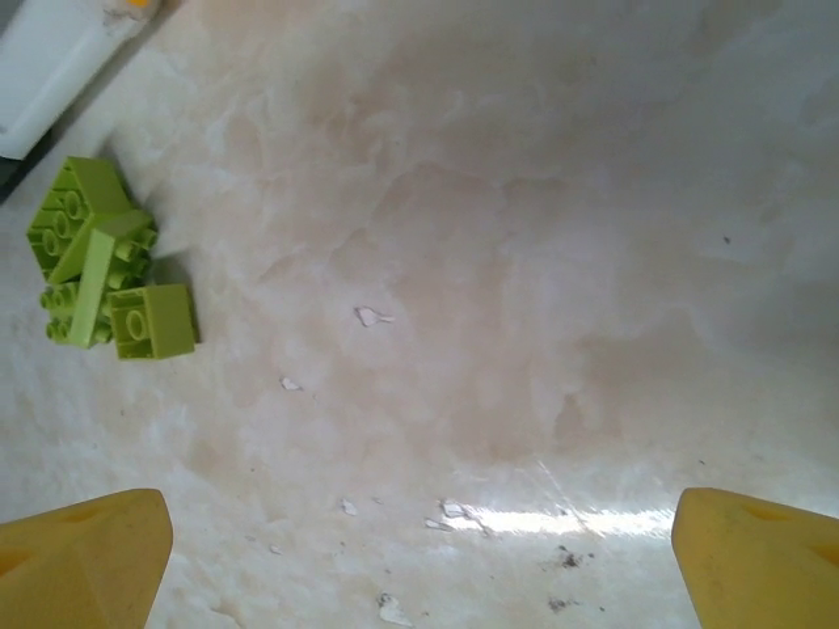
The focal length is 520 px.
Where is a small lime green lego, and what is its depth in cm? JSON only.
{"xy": [121, 243], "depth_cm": 22.1}
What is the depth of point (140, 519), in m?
0.084
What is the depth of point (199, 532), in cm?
26.2
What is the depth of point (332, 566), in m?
0.213
